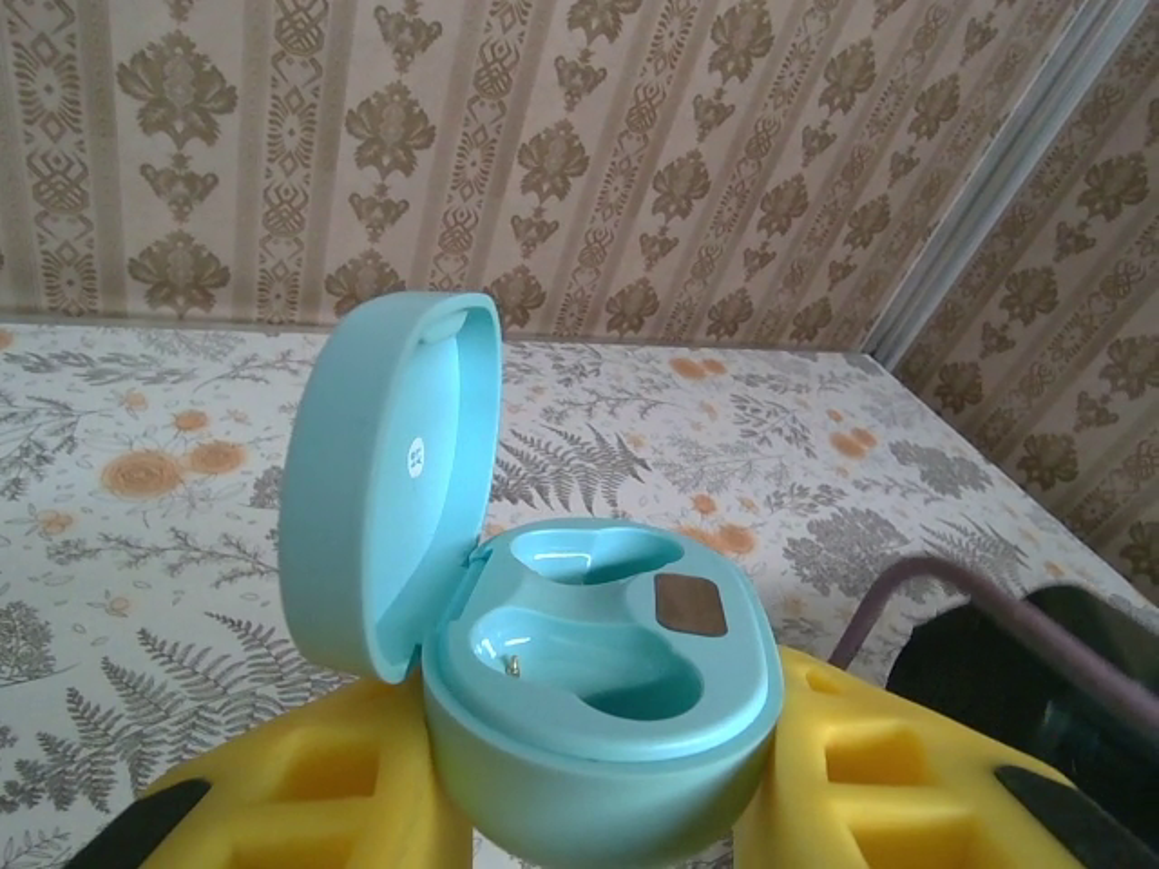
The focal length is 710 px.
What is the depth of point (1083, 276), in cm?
77.8
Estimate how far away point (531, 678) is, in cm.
8.0
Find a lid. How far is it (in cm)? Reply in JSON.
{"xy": [359, 475], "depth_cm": 5.7}
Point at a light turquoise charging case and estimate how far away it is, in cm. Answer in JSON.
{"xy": [602, 665], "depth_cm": 8.0}
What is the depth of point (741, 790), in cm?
6.7
